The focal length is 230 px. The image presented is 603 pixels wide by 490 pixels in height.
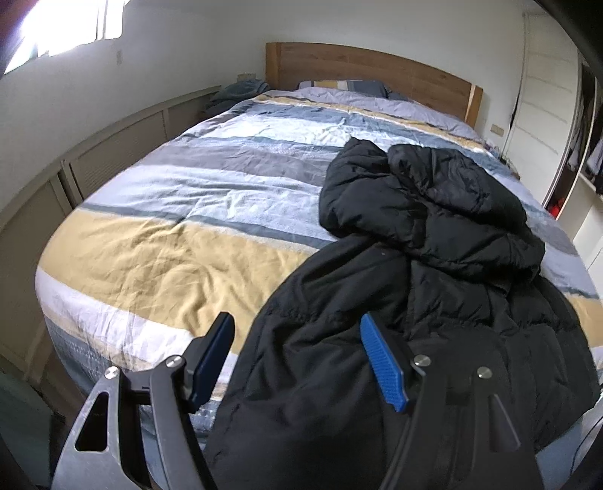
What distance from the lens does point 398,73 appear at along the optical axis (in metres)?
1.264

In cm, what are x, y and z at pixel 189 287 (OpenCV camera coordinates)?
(-13.8, 4.2, 26.5)

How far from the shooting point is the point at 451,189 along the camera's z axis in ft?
0.910

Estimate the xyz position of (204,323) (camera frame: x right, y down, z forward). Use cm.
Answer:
(-10.8, 7.8, 23.9)

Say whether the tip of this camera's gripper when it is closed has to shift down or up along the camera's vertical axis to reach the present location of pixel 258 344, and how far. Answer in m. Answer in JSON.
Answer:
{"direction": "down", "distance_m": 0.039}

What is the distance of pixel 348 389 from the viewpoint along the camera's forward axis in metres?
0.131

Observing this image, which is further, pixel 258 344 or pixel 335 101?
pixel 335 101

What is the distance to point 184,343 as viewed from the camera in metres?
0.212

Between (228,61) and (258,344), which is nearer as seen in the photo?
(258,344)

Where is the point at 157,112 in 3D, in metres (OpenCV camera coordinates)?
(-0.867, -0.863, 1.014)

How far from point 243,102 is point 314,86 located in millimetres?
683

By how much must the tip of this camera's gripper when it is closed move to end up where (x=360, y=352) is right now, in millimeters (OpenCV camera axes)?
(46, 38, 27)

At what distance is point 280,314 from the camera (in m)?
0.197

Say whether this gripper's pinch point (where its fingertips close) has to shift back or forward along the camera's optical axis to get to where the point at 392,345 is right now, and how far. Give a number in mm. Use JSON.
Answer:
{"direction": "back", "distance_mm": 47}

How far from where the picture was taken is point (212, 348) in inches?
3.31

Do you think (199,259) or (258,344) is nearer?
(258,344)

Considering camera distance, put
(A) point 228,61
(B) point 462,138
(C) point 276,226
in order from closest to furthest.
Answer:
(C) point 276,226
(B) point 462,138
(A) point 228,61

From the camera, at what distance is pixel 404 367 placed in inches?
2.75

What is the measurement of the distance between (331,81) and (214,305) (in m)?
1.808

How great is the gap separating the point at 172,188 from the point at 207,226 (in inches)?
6.44

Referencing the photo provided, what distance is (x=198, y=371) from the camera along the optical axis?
70mm

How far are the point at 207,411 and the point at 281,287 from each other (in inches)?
5.76

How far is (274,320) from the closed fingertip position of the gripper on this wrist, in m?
0.069

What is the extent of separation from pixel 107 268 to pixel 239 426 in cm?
30.2

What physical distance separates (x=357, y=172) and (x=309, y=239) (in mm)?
142

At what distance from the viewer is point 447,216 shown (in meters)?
0.257

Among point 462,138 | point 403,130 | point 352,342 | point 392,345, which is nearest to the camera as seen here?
point 392,345
